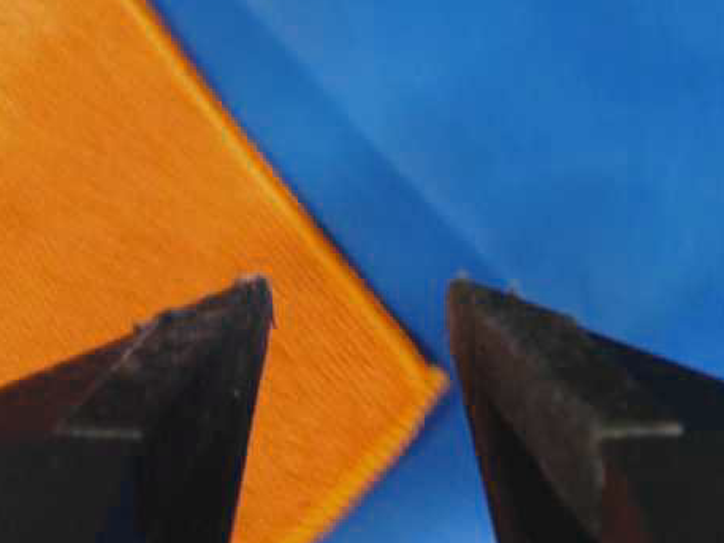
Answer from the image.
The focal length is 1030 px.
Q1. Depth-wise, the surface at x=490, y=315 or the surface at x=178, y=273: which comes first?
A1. The surface at x=490, y=315.

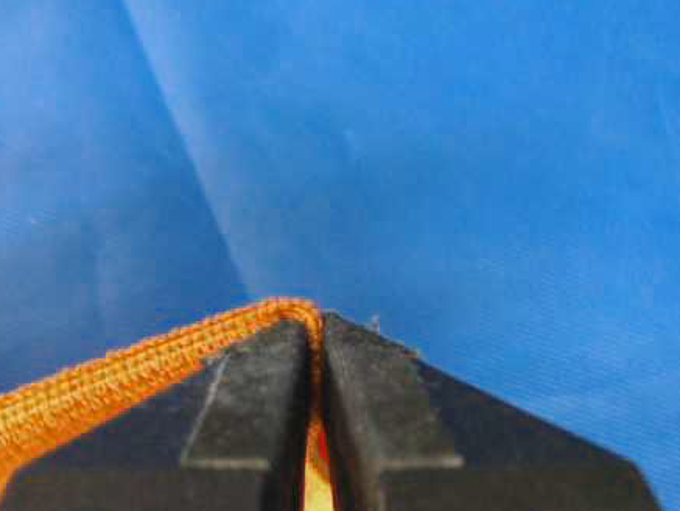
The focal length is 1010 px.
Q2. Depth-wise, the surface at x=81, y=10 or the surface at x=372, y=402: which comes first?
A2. The surface at x=372, y=402.

